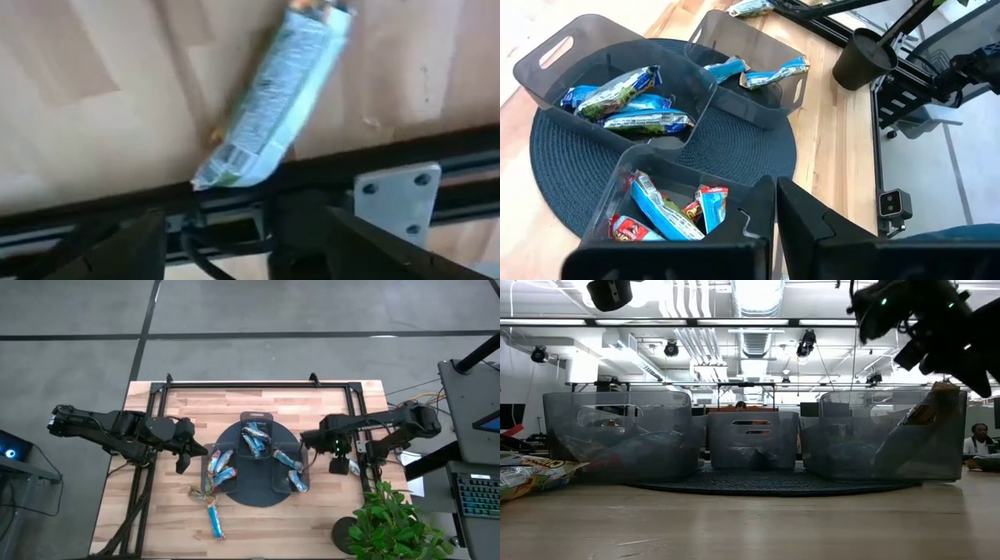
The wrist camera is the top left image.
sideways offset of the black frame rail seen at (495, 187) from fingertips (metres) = right by 0.173
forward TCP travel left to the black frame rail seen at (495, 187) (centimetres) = 12.8
